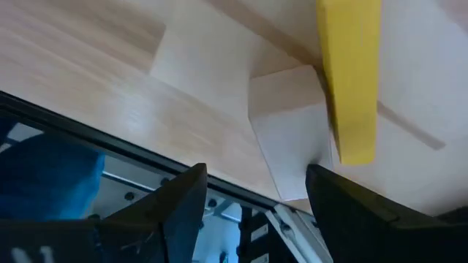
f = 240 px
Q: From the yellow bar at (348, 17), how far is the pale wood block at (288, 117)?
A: 0.035 meters.
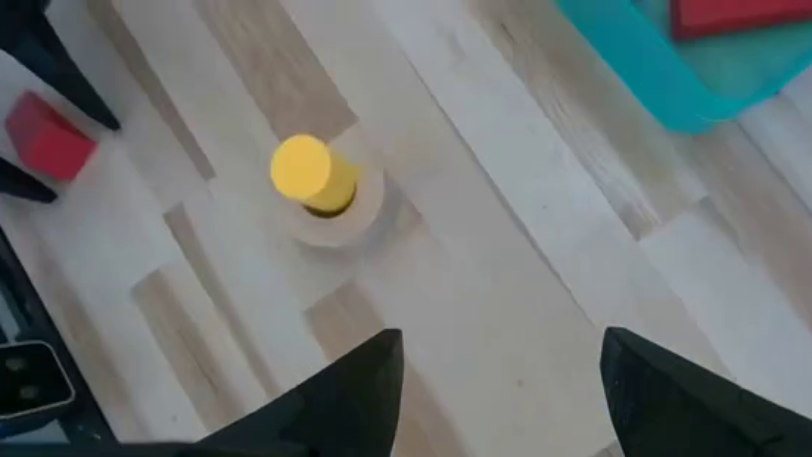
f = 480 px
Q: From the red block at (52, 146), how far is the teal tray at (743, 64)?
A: 0.406 meters.
